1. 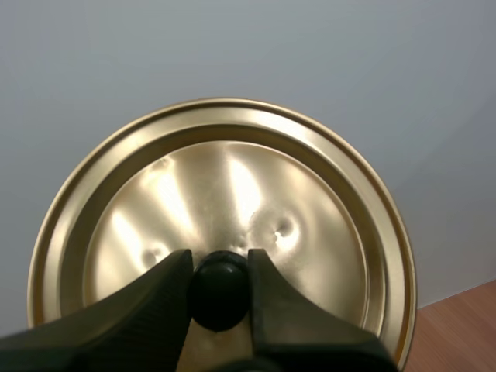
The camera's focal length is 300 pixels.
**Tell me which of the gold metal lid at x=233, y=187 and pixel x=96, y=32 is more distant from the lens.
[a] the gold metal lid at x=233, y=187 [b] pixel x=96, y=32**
b

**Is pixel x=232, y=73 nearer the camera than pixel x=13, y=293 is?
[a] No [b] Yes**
b

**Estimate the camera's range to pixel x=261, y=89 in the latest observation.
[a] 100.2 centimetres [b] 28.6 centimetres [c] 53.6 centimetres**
b

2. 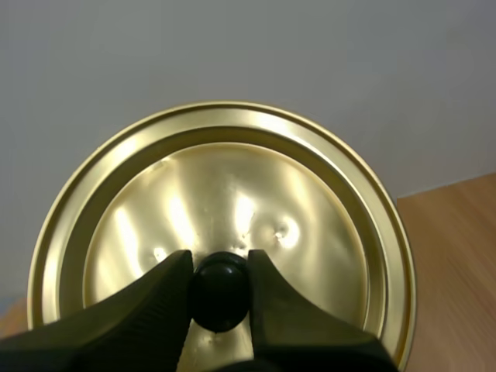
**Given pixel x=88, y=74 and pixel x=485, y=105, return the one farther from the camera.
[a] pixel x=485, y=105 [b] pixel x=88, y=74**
a

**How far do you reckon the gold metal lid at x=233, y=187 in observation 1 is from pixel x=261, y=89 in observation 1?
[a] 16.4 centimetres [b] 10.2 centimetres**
a

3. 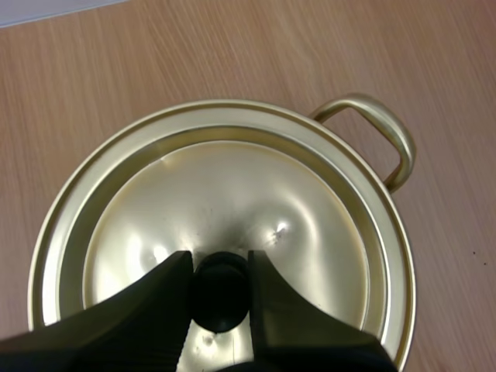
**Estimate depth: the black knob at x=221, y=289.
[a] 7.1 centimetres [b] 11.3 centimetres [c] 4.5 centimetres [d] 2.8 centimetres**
b

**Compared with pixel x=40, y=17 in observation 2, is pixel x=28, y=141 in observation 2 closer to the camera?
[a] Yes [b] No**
b

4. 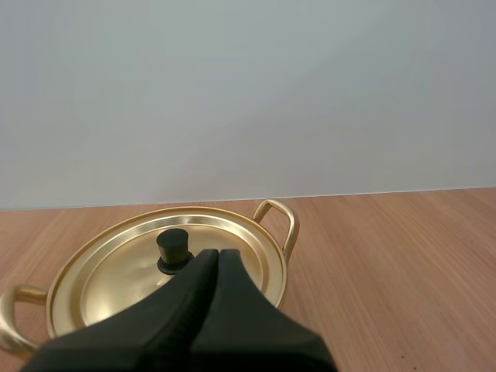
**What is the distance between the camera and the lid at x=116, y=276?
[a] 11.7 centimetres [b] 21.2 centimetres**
b

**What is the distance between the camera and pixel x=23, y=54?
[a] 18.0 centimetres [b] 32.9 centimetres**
b

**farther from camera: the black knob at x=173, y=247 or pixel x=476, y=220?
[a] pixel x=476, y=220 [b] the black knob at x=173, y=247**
a

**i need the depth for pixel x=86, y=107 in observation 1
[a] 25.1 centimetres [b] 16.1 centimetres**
a

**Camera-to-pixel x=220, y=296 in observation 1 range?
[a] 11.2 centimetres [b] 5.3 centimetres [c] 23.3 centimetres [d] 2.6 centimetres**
a

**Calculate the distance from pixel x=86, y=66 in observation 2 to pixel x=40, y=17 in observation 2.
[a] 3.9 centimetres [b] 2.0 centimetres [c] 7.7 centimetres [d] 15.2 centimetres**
a

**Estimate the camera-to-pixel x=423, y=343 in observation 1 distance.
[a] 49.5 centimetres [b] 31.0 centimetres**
a

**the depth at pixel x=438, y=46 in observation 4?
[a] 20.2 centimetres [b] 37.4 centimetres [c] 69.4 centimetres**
b

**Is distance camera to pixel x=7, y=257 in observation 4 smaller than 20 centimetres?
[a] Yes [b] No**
b

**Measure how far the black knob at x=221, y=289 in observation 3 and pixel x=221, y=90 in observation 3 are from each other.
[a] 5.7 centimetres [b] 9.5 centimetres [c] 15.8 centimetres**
c

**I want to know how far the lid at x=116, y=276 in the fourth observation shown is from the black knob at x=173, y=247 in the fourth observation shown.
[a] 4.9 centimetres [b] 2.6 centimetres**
a

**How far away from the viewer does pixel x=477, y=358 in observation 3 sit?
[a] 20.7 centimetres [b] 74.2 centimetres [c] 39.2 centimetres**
a

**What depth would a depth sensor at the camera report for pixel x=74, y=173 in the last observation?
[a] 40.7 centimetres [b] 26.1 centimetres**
a

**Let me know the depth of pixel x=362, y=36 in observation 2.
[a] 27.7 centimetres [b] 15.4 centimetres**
a

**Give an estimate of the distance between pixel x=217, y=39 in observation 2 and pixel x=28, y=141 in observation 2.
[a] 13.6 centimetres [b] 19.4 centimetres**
b

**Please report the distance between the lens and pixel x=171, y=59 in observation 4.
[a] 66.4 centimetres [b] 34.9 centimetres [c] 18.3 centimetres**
b

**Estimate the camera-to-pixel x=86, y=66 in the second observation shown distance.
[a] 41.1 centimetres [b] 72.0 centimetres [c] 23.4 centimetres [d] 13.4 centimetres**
c

